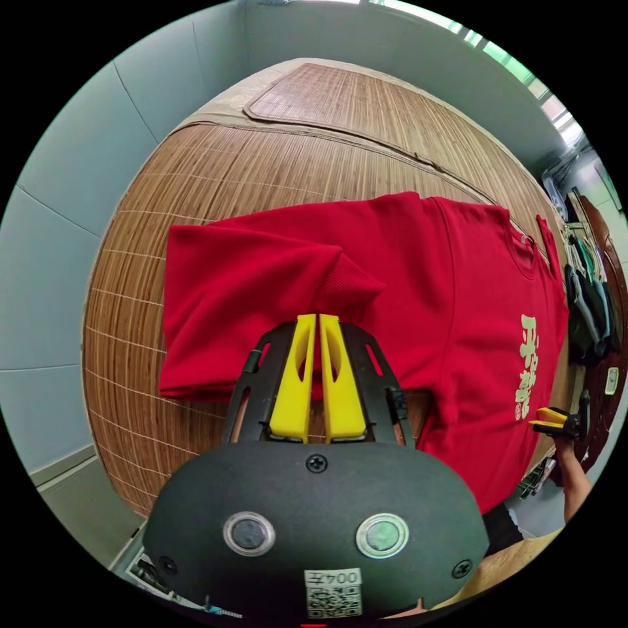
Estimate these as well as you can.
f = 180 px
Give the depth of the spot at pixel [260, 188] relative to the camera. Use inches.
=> 7.2
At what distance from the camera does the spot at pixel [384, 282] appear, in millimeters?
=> 187
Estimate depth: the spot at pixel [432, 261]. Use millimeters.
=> 192
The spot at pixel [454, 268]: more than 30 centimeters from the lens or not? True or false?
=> false
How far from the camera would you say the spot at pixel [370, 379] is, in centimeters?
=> 7.9
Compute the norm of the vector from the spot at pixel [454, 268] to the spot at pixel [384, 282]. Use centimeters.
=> 11.2
